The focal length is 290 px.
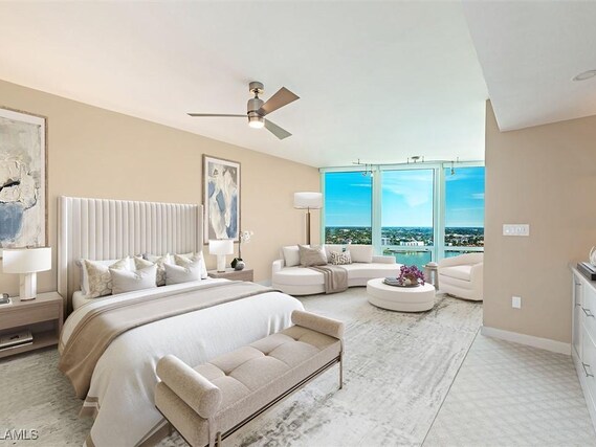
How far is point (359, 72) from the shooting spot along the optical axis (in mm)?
2579

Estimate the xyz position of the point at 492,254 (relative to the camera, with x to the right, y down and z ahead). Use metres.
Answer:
(2.26, 0.36, 3.29)

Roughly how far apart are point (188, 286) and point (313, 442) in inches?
80.9

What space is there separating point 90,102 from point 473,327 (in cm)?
544

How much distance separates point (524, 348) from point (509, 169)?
1.94 meters

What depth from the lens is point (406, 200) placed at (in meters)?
6.96

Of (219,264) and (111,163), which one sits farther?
(219,264)

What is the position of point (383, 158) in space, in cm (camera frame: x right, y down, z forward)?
(187, -141, 619)

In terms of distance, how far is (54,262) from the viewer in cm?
319

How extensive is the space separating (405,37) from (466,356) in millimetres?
2931

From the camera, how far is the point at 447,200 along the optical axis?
6503 mm

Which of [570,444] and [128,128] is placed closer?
[570,444]

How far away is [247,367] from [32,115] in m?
3.46

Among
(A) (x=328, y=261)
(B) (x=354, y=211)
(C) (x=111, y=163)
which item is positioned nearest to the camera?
(C) (x=111, y=163)

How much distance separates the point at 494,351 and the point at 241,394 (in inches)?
108

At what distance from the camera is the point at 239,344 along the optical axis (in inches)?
89.8

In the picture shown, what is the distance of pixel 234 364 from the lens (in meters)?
1.87

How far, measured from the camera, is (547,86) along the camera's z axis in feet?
7.16

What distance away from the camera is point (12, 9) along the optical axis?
189cm

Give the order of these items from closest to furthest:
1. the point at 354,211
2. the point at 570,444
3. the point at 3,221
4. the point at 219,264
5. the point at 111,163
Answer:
the point at 570,444 → the point at 3,221 → the point at 111,163 → the point at 219,264 → the point at 354,211

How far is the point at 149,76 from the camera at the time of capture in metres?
2.75

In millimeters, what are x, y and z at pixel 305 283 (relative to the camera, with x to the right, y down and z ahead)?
(135, 1087, 5198)

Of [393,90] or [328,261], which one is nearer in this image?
[393,90]
